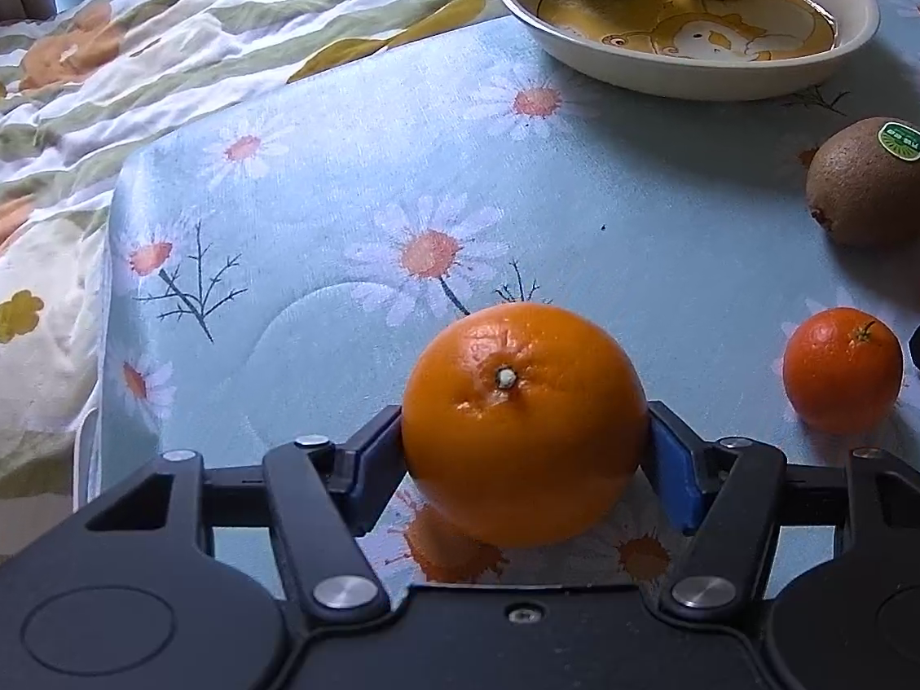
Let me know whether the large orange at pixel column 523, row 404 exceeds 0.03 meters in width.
Yes
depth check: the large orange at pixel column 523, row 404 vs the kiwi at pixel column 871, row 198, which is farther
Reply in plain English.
My answer is the kiwi.
